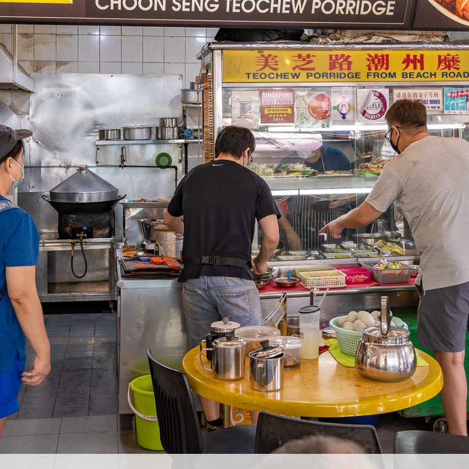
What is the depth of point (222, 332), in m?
2.924
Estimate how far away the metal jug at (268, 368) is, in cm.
262.7
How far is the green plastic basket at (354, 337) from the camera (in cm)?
305.9
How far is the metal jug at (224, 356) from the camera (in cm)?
273.6
